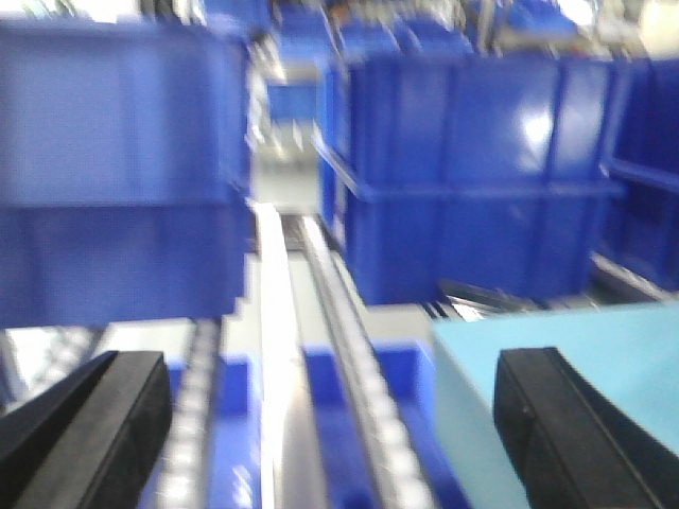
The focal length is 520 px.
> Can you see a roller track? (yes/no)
yes
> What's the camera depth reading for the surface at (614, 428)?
8.6 cm
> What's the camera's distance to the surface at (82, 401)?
9.7 cm
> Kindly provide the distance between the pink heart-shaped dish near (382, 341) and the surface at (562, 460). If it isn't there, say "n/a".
n/a
